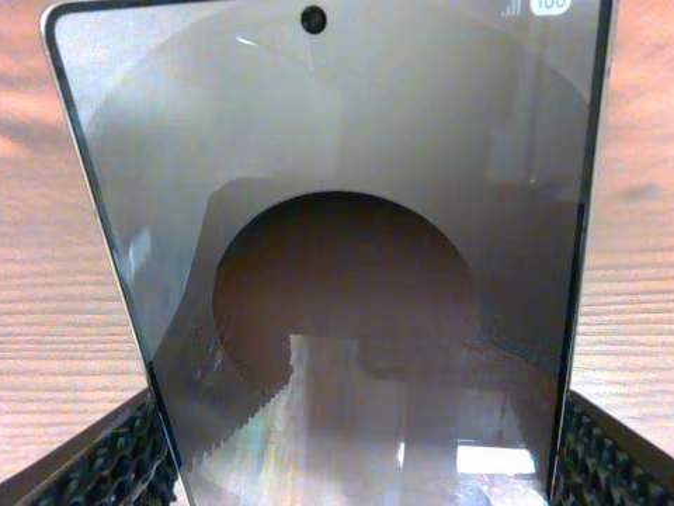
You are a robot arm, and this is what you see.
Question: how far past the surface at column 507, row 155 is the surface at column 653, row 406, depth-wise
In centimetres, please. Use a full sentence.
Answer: The additional distance from the camera to the surface at column 653, row 406, beyond the surface at column 507, row 155, is 6.1 cm.

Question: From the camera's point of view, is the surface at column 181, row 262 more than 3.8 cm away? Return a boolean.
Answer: true

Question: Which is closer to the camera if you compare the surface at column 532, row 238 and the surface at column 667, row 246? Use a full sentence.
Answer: Measured from the camera, the closer of the surface at column 532, row 238 and the surface at column 667, row 246 is the surface at column 532, row 238.

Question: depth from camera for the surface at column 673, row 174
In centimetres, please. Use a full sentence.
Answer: Looking through the camera, the surface at column 673, row 174 is about 12.0 cm away.

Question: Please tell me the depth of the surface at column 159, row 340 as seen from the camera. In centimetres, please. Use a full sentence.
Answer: The z-distance from the camera to the surface at column 159, row 340 is 9.3 cm.

